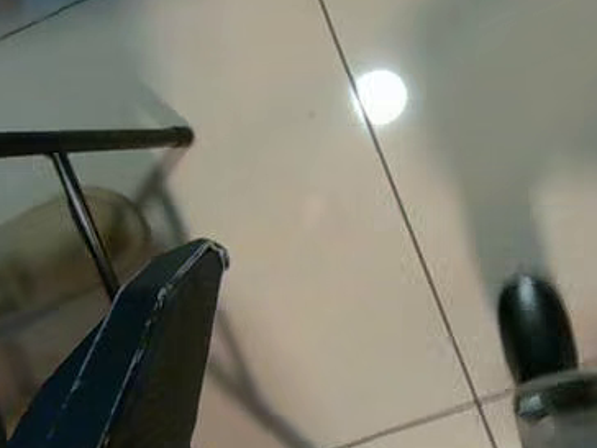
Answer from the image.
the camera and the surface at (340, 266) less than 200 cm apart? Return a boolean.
True
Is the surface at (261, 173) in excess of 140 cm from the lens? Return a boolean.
False
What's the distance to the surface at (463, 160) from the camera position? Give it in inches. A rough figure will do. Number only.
26
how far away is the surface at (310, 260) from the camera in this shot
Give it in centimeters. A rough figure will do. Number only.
71
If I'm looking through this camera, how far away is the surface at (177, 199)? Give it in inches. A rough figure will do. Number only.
29
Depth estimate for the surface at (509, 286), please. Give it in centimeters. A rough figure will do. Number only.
66
